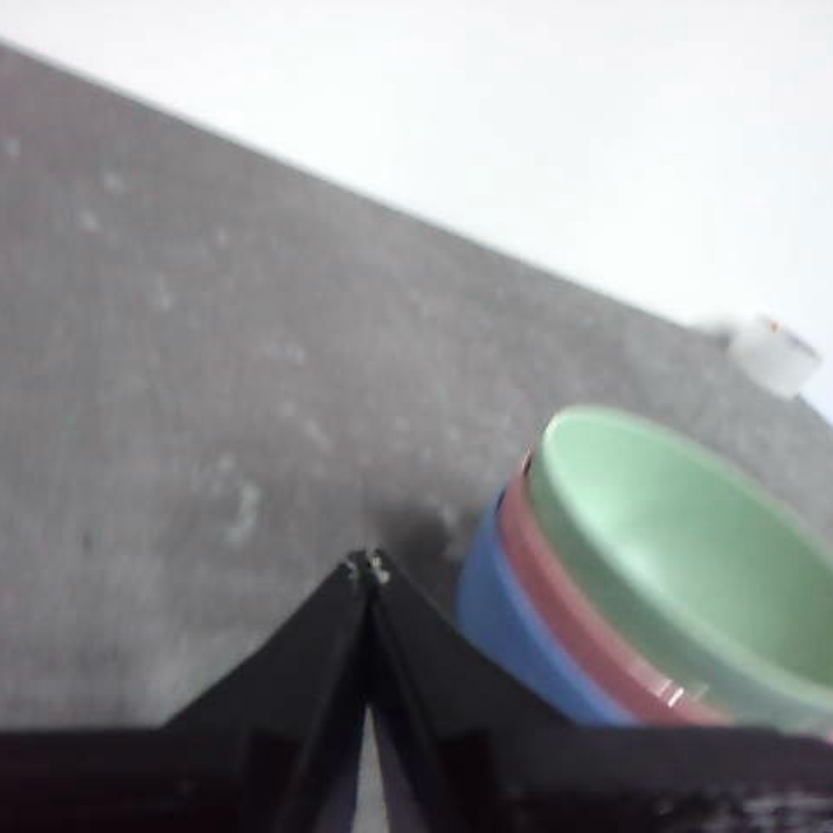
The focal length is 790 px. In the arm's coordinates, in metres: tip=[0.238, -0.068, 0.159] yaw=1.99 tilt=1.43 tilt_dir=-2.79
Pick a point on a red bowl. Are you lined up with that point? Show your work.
Red bowl: pixel (570, 609)
Where the gripper would land if lowered vertically: below the picture
Offset right in the picture ≈ 0.098 m
Offset up in the picture ≈ 0.087 m
Picture right, in the arm's axes = (cos(yaw), sin(yaw)) = (cos(1.99), sin(1.99)) = (-0.407, 0.913)
Picture up, in the arm's axes = (-sin(yaw), cos(yaw)) = (-0.913, -0.407)
Move = offset right · picture right + offset up · picture up = 0.098 · (-0.407, 0.913) + 0.087 · (-0.913, -0.407) = (-0.119, 0.054) m
Goal = tip + move = (0.238, -0.068) + (-0.119, 0.054) = (0.119, -0.014) m
Length of the move = √((-0.119)² + 0.054²) = 0.131 m
Lined up (within 0.02 m)? 0.131 ≥ 0.02, so no
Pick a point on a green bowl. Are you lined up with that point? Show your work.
Green bowl: pixel (700, 564)
Where the gripper would land if lowered vertically: below the picture
Offset right in the picture ≈ 0.205 m
Offset up in the picture ≈ 0.183 m
Picture right, in the arm's axes = (cos(yaw), sin(yaw)) = (cos(1.99), sin(1.99)) = (-0.407, 0.913)
Picture up, in the arm's axes = (-sin(yaw), cos(yaw)) = (-0.913, -0.407)
Move = offset right · picture right + offset up · picture up = 0.205 · (-0.407, 0.913) + 0.183 · (-0.913, -0.407) = (-0.251, 0.113) m
Goal = tip + move = (0.238, -0.068) + (-0.251, 0.113) = (-0.013, 0.045) m
Length of the move = √((-0.251)² + 0.113²) = 0.275 m
Lined up (within 0.02 m)? 0.275 ≥ 0.02, so no
